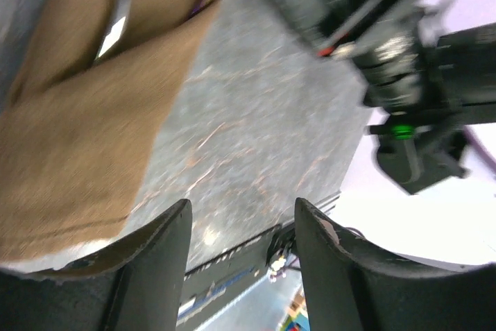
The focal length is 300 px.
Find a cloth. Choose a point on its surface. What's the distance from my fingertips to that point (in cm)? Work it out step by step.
Where the fingertips would meet: at (241, 203), depth ≈ 14.9 cm
Cloth: at (74, 130), depth ≈ 14.3 cm
Forward = object depth - fingertip depth = 14.3 - 14.9 = -0.6 cm
Right of the fingertips ≈ -8.0 cm
Down from the fingertips ≈ -3.5 cm
Distance = sqrt(forward^2 + right^2 + down^2) = sqrt((-0.6)^2 + (-8.0)^2 + (-3.5)^2) = 8.8 cm
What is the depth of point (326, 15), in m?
0.186
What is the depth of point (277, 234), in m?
0.524
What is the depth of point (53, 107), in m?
0.130
